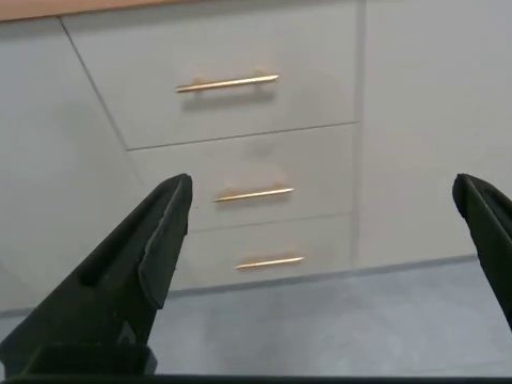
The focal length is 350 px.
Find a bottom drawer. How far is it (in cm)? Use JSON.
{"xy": [264, 246], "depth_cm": 84.3}
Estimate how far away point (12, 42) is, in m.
0.478
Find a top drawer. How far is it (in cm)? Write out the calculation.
Location: (149, 48)
Endpoints: (95, 82), (355, 55)
Size in pixels = √((355 − 95)² + (82 − 55)²) = 261 px
Real size ≈ 40.7 cm
Distance from the camera = focal length × real size / size in pixels = 350 × 40.7 / 261 = 54.6 cm
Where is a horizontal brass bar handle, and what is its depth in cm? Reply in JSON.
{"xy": [264, 79], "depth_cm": 55.0}
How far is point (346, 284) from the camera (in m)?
1.021
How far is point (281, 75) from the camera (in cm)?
55.6
